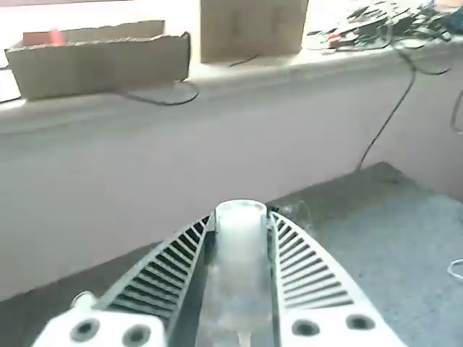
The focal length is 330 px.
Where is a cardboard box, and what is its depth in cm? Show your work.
Position in the image: (123, 57)
Endpoints: (12, 70), (189, 49)
Size in the image = √((189 − 12)² + (70 − 49)²) = 178 px
Real size ≈ 17.5 cm
Depth = focal length × real size ÷ size in the image = 330 × 17.5 ÷ 178 = 32.4 cm
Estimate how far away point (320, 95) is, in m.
0.558
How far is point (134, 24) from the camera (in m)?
0.420
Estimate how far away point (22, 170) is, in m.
0.392
